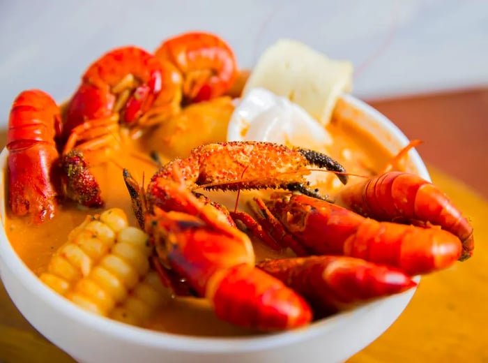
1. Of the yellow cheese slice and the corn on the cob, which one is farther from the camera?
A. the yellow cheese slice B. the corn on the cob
A
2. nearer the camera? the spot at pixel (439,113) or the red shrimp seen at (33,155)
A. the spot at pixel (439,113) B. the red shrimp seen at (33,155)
B
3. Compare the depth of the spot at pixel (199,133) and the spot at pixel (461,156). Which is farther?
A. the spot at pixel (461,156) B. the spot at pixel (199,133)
A
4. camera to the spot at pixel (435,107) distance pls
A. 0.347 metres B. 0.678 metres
B
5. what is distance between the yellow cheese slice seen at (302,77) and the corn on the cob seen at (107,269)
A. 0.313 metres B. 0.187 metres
B
